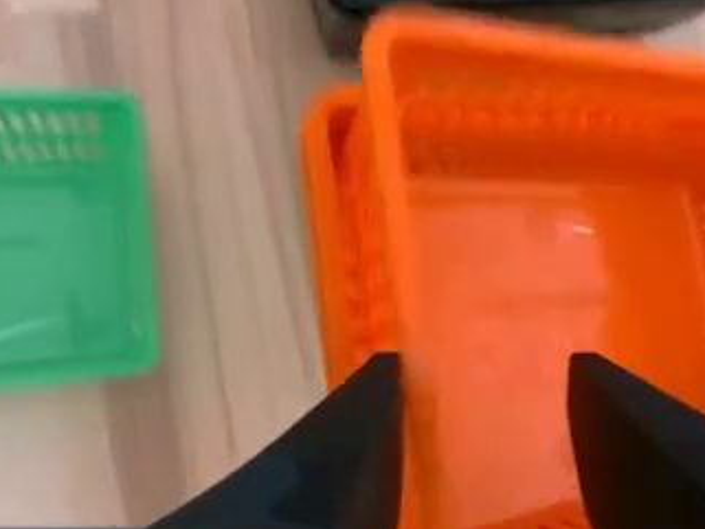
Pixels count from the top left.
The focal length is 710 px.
Can you see whether the surface at <299, 268> or the surface at <583, 444> is farther from the camera? Answer in a sentence.
Answer:
Comparing the surface at <299, 268> with the surface at <583, 444>, the object at greater depth is the surface at <299, 268>.
Are the camera and the surface at <670, 525> more than 0.1 m apart? Yes or no?
Answer:
No.
Compute the depth of the surface at <306, 304> in camera coordinates. Use m. Answer in a sentence.
Answer:
The surface at <306, 304> has a depth from the camera of 0.359 m.
which of the surface at <238, 464> and the surface at <148, 358> does the camera see from farther away
Answer in a sentence.
Answer:
Of the surface at <238, 464> and the surface at <148, 358>, the one farther from the camera is the surface at <238, 464>.
Looking at this photo, what's the depth of the surface at <304, 328> in m? Answer in a sentence.
Answer:
Judging by eye, the surface at <304, 328> is 0.357 m from the camera.
Can you estimate how far the surface at <306, 304> is from the surface at <238, 464> in m? Answer in a sentence.
Answer:
The real-world distance between the surface at <238, 464> and the surface at <306, 304> is approximately 0.082 m.
